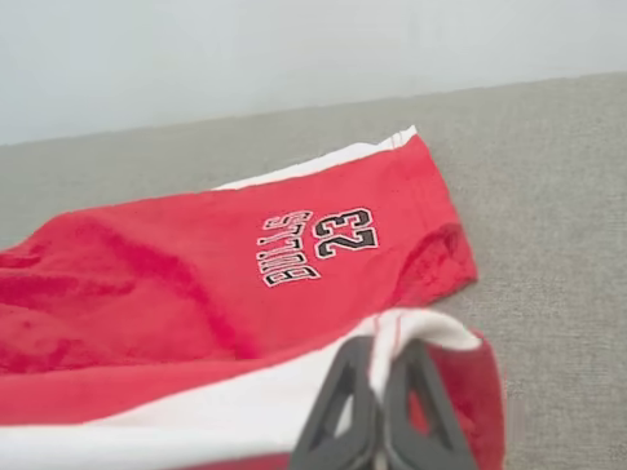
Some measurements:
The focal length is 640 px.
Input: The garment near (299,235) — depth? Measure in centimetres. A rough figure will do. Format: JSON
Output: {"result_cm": 34}
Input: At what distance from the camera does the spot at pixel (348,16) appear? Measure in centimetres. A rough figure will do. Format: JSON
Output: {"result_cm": 62}
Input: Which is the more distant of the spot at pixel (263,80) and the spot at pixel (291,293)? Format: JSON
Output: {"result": "spot at pixel (263,80)"}
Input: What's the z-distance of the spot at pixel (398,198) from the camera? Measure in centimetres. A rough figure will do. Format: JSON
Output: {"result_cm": 34}
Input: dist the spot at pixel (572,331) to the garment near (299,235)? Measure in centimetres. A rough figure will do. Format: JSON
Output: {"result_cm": 15}
